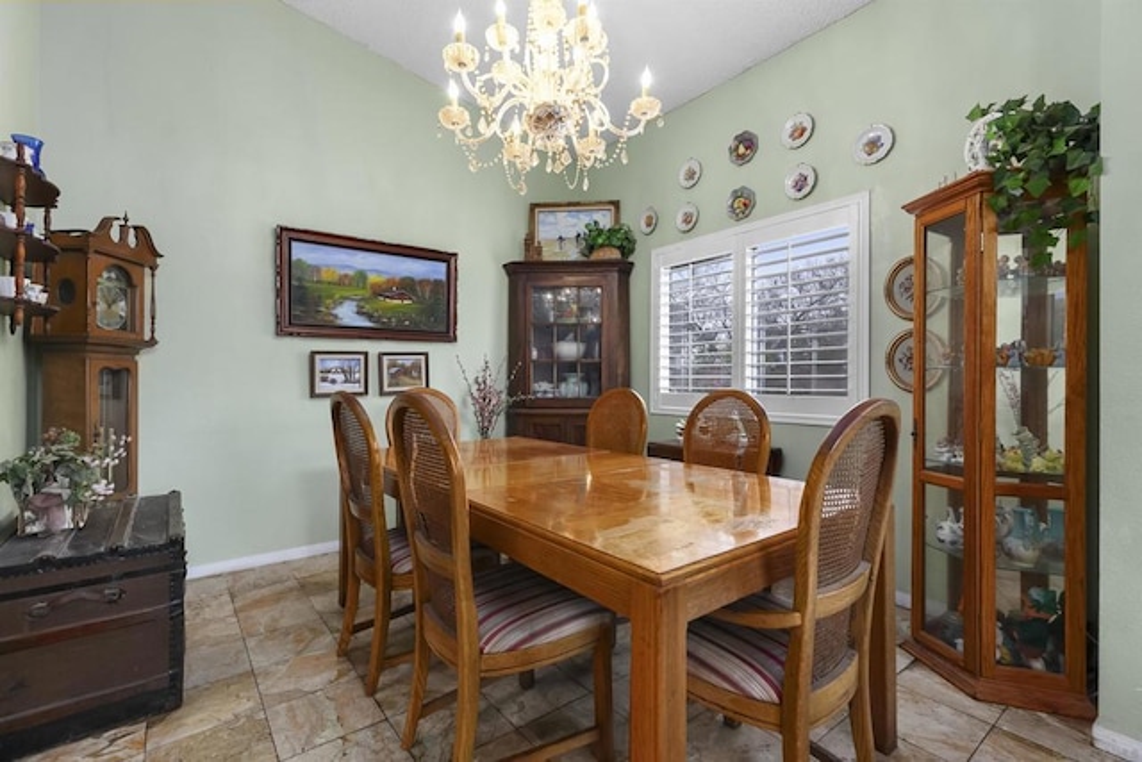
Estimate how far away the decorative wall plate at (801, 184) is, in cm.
303.3
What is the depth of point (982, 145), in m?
1.981
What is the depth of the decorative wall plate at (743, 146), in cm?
334.8
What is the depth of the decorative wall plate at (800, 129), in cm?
304.9
